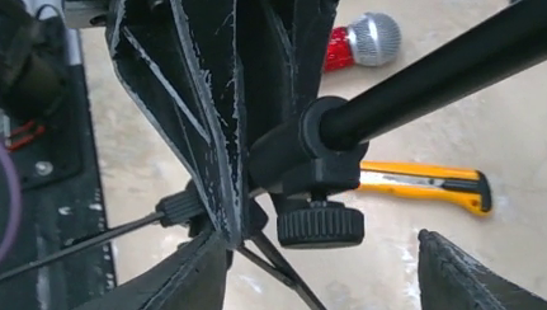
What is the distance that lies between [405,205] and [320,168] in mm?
369

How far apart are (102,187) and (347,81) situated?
0.26m

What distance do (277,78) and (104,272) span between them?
39.9 cm

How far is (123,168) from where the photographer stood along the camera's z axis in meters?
0.56

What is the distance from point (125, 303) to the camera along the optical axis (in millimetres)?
95

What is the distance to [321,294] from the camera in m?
0.47

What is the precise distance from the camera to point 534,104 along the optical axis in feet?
1.60

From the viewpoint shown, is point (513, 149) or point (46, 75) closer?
point (513, 149)

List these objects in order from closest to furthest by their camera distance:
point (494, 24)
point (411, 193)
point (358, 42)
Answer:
point (494, 24) → point (411, 193) → point (358, 42)

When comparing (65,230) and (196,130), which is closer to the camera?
(196,130)

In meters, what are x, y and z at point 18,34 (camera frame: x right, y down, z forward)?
(-0.221, -0.105, 0.501)

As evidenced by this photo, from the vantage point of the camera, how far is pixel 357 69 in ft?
1.78

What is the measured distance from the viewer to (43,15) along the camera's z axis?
2.138 ft

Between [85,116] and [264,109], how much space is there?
45.0 centimetres

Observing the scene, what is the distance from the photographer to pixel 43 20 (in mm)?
642

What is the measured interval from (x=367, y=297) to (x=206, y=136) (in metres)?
0.33

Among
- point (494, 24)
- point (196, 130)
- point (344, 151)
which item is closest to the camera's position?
point (494, 24)

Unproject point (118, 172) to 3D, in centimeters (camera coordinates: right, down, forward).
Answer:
(-15.0, 1.7, 55.8)

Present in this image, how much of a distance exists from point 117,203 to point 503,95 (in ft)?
1.25

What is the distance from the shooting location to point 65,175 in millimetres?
556

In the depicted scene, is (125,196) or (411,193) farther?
(125,196)

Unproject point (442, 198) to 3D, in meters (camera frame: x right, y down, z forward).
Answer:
(0.146, 0.038, 0.464)

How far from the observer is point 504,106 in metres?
0.49
